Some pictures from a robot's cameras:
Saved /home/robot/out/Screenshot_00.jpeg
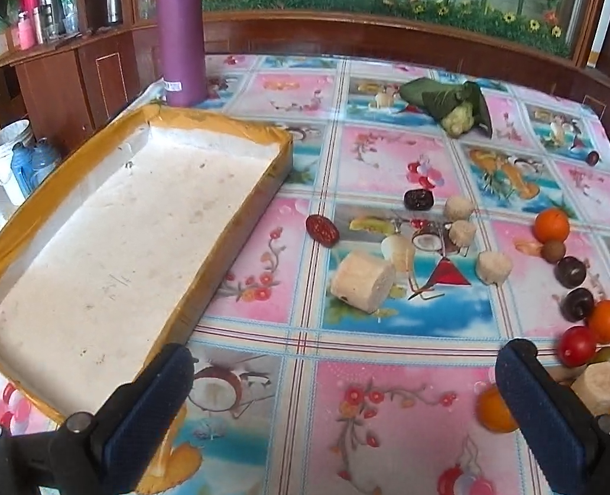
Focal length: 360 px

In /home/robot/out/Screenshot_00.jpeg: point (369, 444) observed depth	0.18 m
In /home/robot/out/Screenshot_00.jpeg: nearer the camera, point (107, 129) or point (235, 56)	Point (107, 129)
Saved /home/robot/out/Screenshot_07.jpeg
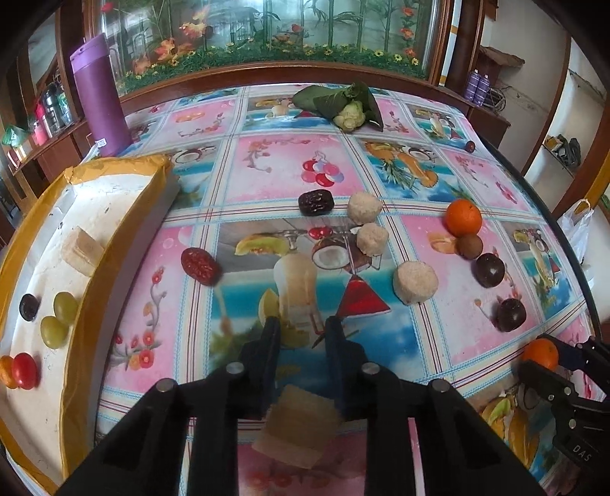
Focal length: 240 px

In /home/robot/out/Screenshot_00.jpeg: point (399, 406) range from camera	0.19 m
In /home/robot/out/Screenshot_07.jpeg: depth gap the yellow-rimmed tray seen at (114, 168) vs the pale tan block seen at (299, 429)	0.09 m
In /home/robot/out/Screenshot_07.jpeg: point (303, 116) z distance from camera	0.30 m
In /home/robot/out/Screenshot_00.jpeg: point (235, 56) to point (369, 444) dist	0.62 m
